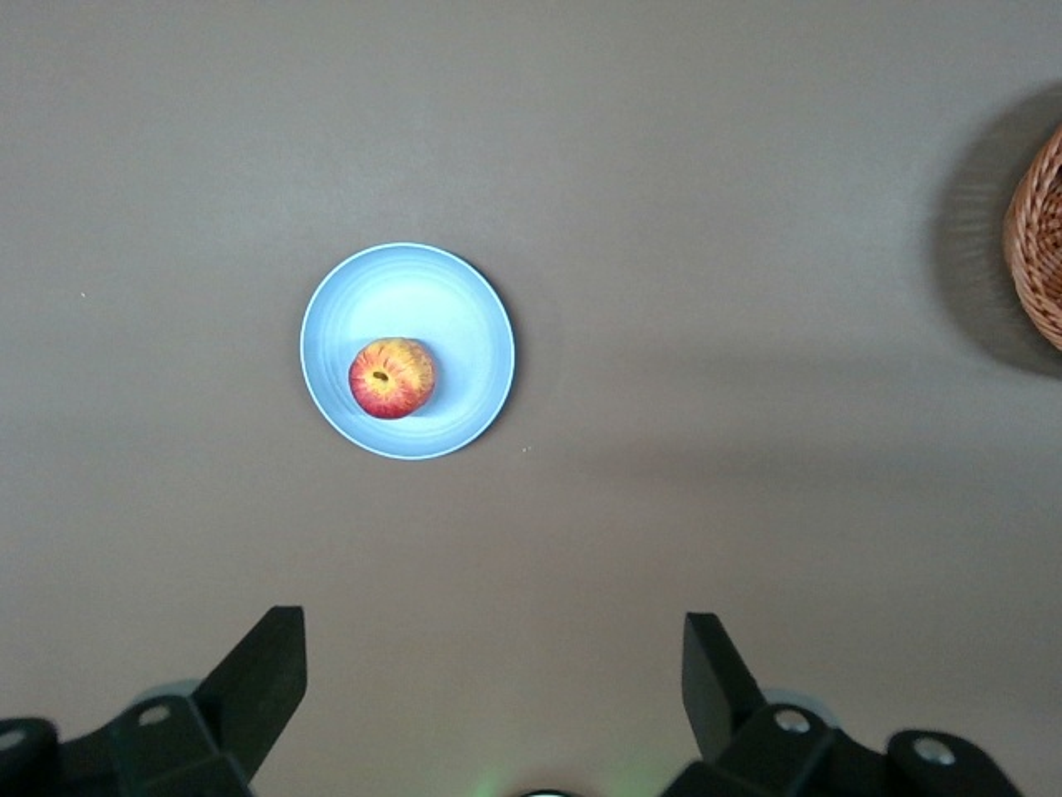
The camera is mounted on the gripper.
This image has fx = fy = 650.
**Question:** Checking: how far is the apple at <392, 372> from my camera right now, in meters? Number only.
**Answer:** 0.556

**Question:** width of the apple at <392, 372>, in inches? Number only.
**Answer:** 2.9

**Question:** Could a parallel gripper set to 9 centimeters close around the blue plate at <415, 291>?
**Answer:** no

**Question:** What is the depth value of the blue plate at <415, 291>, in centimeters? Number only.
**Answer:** 60.0

